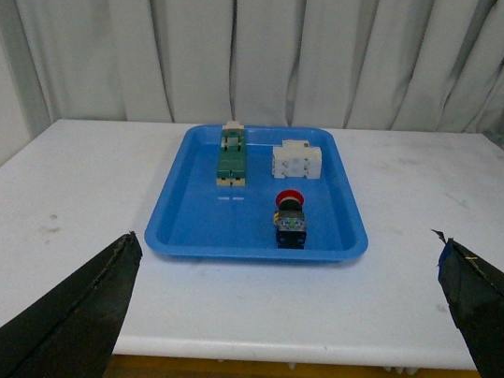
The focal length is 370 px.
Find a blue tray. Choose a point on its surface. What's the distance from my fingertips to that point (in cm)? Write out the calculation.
Where the fingertips would meet: pixel (284, 237), depth ≈ 10.2 cm
Blue tray: pixel (202, 219), depth ≈ 50.7 cm
Ahead = object depth − fingertip depth = 50.7 − 10.2 = 40.5 cm
Right of the fingertips ≈ -7.5 cm
Down from the fingertips ≈ 6.0 cm
Straight-line distance = √(ahead² + right² + down²) = √(40.5² + (-7.5)² + 6.0²) = 41.6 cm
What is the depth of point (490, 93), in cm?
68.1
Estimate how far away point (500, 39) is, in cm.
61.9
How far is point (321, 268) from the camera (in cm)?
43.6
